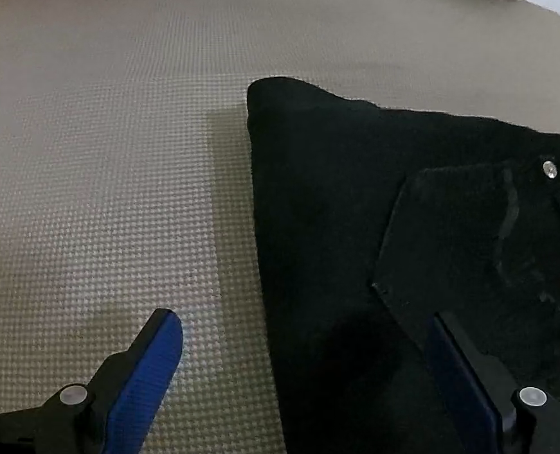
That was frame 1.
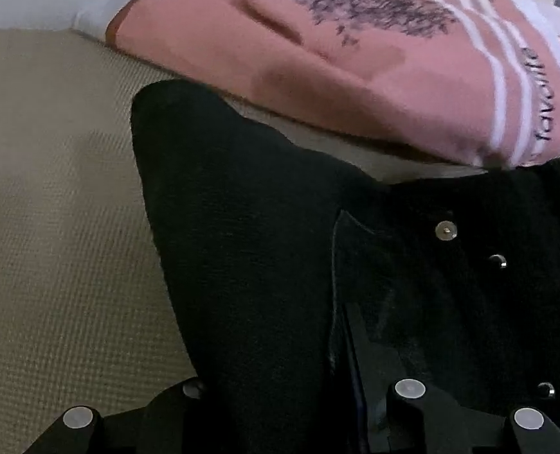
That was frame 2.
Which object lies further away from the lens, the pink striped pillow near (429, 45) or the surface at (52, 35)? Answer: The surface at (52, 35).
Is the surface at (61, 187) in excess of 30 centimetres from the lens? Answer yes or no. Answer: No.
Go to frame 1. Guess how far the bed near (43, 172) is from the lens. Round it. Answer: Approximately 19 centimetres.
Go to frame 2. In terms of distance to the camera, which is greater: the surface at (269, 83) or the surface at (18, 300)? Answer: The surface at (269, 83).
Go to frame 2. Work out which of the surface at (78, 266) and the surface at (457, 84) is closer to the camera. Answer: The surface at (78, 266).
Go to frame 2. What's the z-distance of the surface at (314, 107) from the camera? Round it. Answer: Approximately 25 centimetres.
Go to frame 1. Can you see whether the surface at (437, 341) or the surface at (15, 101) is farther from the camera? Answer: The surface at (15, 101).
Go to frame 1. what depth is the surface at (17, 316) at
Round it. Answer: Approximately 15 centimetres.
